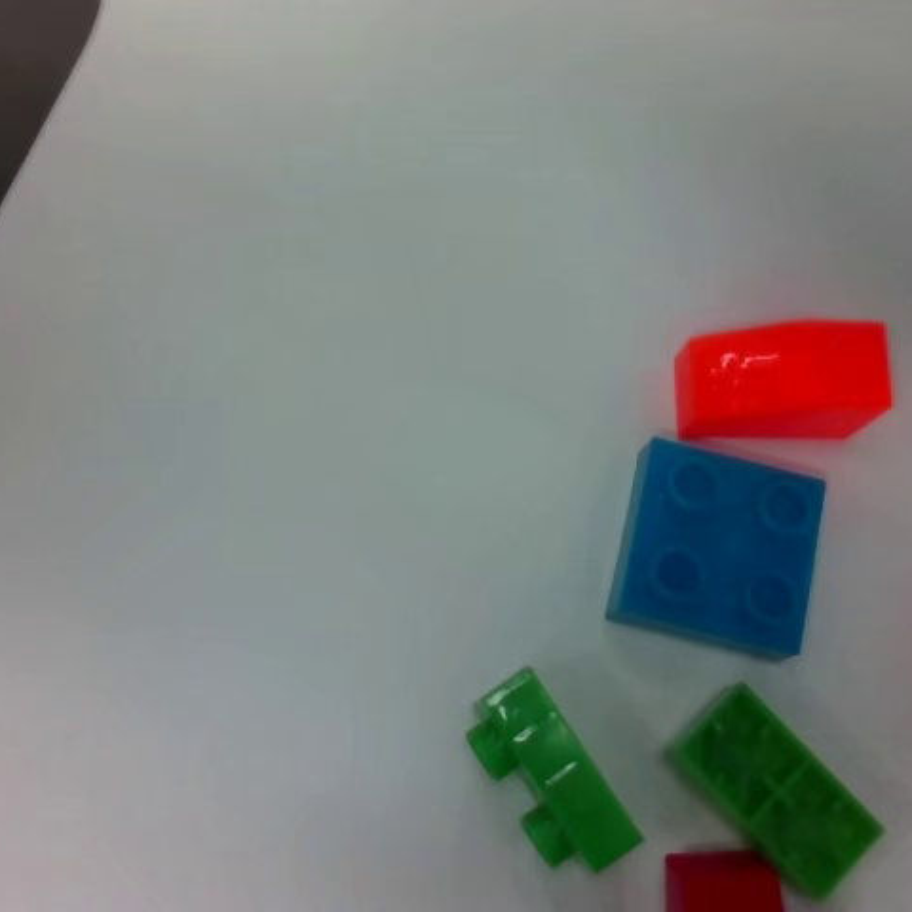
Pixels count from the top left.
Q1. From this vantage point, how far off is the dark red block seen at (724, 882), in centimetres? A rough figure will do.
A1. The camera is 18 centimetres from the dark red block seen at (724, 882).

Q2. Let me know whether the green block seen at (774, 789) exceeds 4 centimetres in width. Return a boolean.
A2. false

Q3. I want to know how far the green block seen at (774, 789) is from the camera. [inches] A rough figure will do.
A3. Looks like 7 inches.

